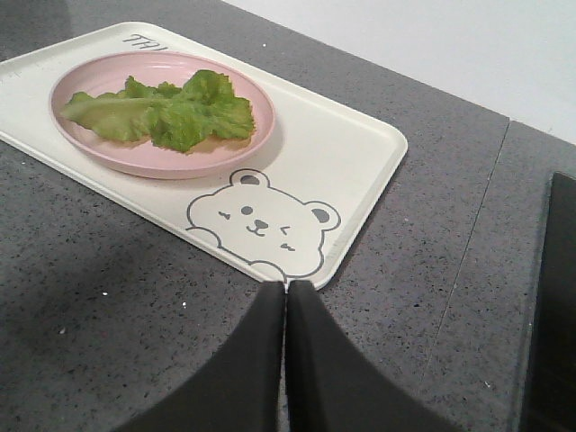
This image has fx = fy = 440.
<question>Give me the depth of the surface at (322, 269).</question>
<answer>33.5 cm</answer>
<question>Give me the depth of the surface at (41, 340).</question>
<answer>25.8 cm</answer>
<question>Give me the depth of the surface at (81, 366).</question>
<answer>25.2 cm</answer>
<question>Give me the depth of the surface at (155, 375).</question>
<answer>25.6 cm</answer>
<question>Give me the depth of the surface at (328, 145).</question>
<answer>46.1 cm</answer>
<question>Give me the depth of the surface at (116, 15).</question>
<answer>59.9 cm</answer>
